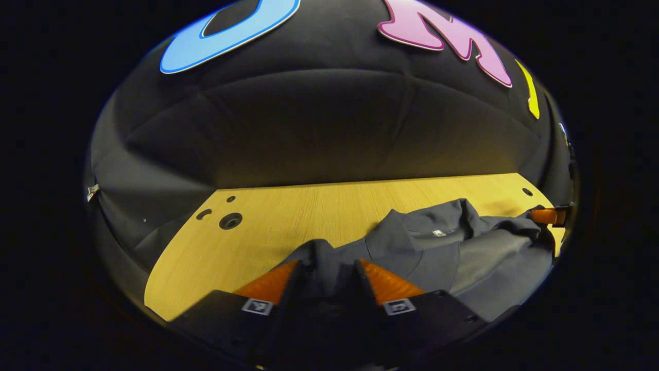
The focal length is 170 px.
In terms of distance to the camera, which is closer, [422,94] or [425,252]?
[425,252]

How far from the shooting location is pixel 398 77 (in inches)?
7.05

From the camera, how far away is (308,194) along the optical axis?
35.0 cm

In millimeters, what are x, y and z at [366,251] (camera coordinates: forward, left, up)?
(208, -52, -98)

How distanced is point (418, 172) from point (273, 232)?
13.47 inches

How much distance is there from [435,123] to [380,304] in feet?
1.05

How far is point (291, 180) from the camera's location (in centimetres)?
37.2

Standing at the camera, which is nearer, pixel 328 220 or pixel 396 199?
pixel 328 220

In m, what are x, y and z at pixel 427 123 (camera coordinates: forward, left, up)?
(0.240, -0.181, 0.136)

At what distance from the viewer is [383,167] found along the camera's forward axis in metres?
0.34

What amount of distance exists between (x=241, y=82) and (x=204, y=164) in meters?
0.24

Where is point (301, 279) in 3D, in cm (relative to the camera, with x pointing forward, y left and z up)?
(11.9, 2.3, -8.7)

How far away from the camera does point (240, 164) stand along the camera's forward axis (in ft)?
1.06

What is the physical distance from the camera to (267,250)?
22.1 centimetres

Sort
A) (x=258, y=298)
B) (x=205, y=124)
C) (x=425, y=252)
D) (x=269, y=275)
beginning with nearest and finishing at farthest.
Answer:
1. (x=258, y=298)
2. (x=269, y=275)
3. (x=425, y=252)
4. (x=205, y=124)

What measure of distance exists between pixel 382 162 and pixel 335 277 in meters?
0.26

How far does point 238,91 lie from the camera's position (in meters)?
0.19

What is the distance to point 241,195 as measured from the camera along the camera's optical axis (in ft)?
1.21

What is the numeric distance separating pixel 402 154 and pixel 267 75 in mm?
297

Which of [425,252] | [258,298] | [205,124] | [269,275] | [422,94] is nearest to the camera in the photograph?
[258,298]

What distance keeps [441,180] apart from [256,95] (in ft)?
1.46

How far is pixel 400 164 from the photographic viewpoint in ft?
1.08

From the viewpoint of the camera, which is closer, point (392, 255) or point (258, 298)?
point (258, 298)
